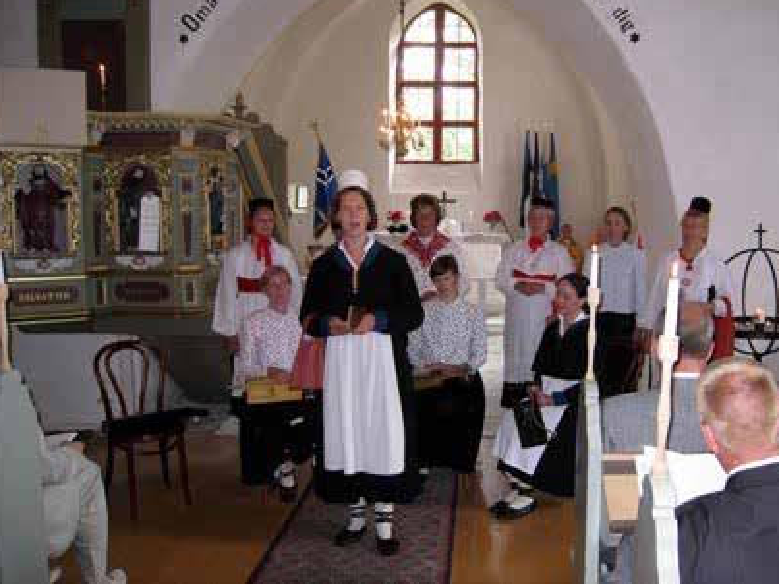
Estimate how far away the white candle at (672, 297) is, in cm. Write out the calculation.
Edge pixels: (675, 258), (669, 336)
Real size ~ 19.1 cm
Size in pixels = sqrt((675 - 669)**2 + (336 - 258)**2) = 78 px
Focal length ~ 830 px
Distance from the camera = focal length * real size / size in pixels = 830 * 19.1 / 78 = 203.2 cm
